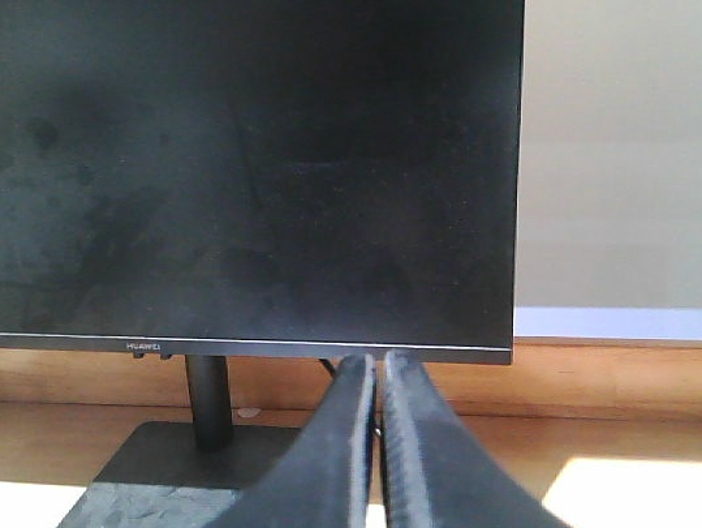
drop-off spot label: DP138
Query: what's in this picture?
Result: a black huawei monitor that looks switched off stands on a wooden surface, with dark gripper fingers in front of it and patches of bright light on the wood.
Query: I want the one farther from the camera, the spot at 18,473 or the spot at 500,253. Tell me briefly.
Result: That's the spot at 18,473.
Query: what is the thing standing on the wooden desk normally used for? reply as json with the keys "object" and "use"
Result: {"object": "monitor", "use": "showing images, video or text from a computer"}
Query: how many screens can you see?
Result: just one
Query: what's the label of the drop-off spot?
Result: DP138
